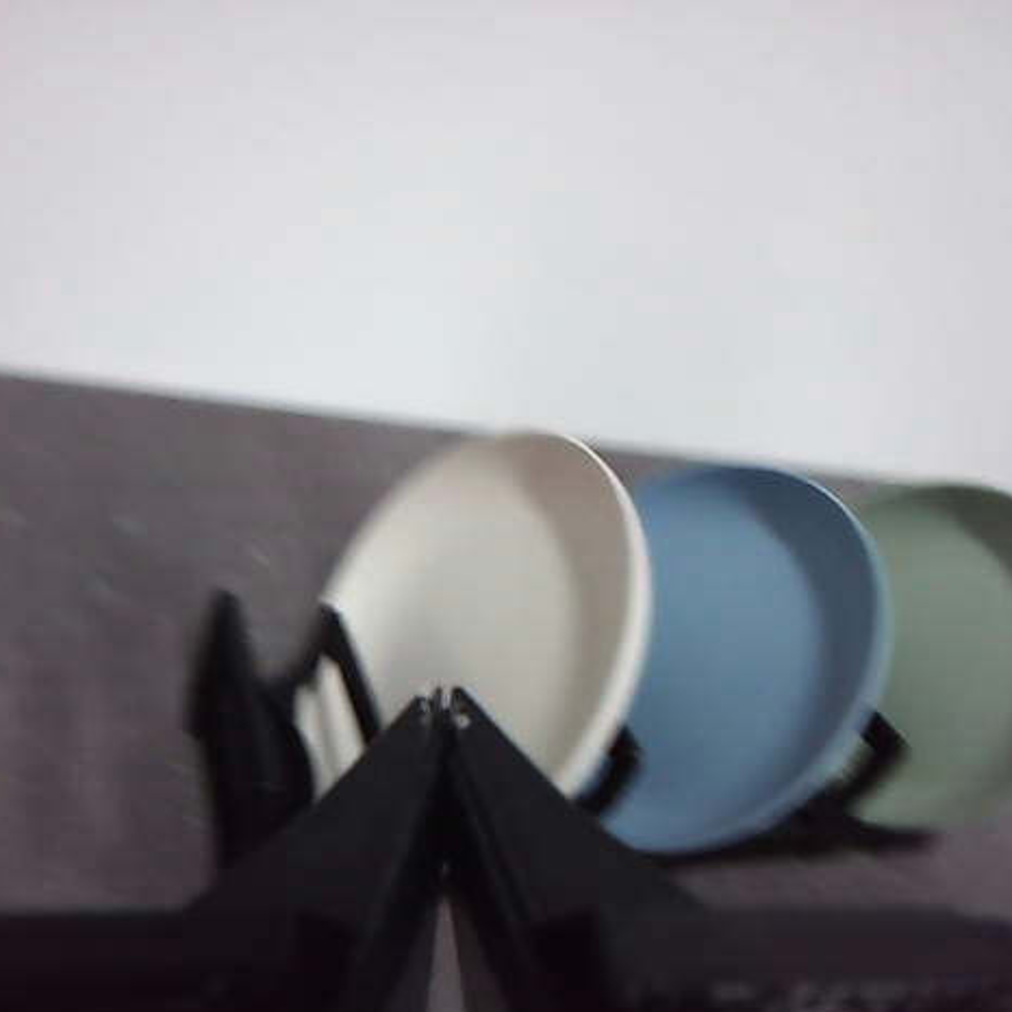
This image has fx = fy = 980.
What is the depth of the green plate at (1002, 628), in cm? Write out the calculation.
Physical span: about 18.0 cm
Opposite edges: (982, 489), (982, 815)
Span in the image = 815 - 489 = 326 px
Distance = focal length * physical span / span in the image = 980 * 18.0 / 326 = 54.1 cm
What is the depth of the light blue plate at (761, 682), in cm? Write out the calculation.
Physical span: about 18.0 cm
Opposite edges: (735, 838), (770, 469)
Span in the image = sqrt((770 - 735)^2 + (838 - 469)^2) = 371 px
Distance = focal length * physical span / span in the image = 980 * 18.0 / 371 = 47.5 cm
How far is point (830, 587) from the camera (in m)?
0.455
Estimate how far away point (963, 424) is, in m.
1.083
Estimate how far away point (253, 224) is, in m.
0.728
